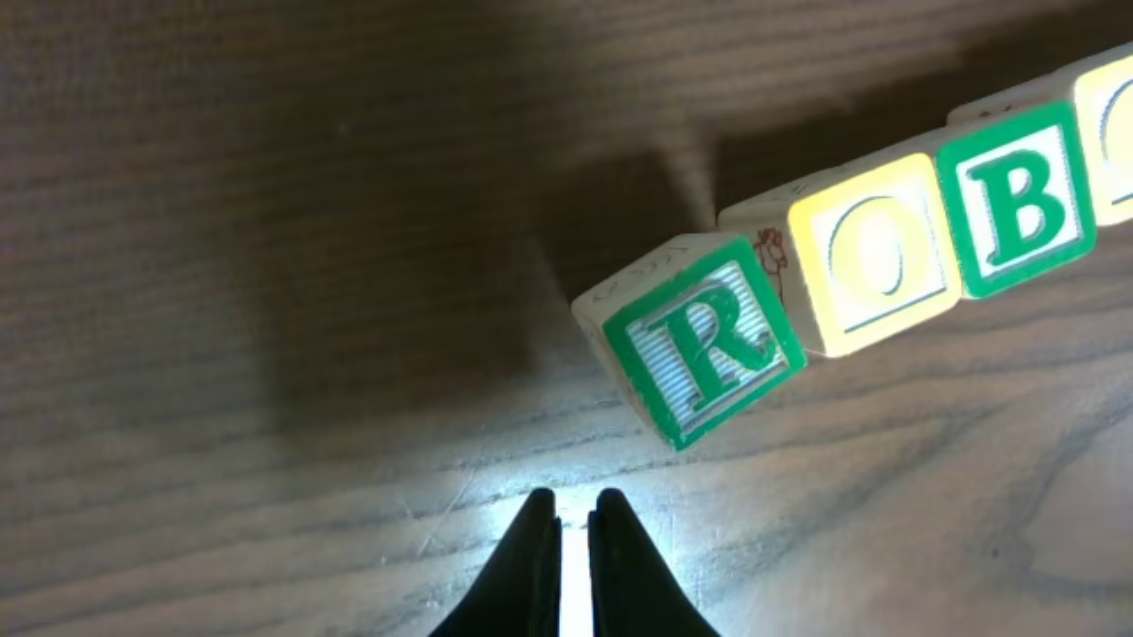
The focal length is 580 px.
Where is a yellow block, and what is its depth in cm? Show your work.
Pixel: (871, 236)
Opposite edges: (856, 177), (898, 331)
Apparent span = √((898 - 856)² + (331 - 177)²) = 160 px
Real span ≈ 2.9 cm
Distance from the camera = focal length × real span / apparent span = 580 × 2.9 / 160 = 10.5 cm
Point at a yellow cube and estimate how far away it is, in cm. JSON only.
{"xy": [1091, 82], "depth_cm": 10.5}
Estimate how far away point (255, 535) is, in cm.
11.9
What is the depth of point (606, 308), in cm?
10.3
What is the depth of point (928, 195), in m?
0.102
